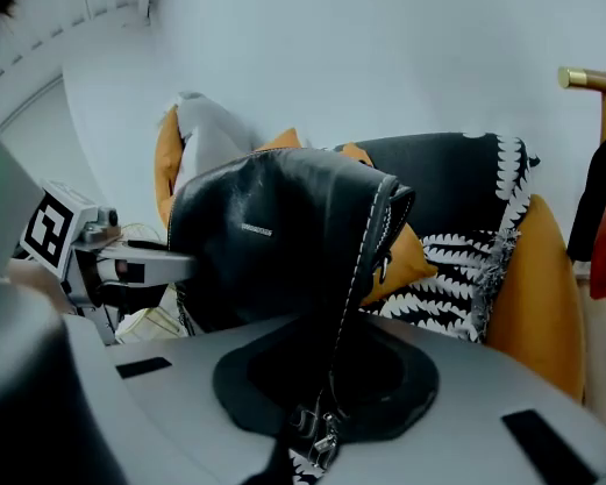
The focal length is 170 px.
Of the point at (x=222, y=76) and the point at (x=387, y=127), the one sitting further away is the point at (x=222, y=76).
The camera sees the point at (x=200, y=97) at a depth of 60.5 cm.
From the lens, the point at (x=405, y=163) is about 32.6 cm away.
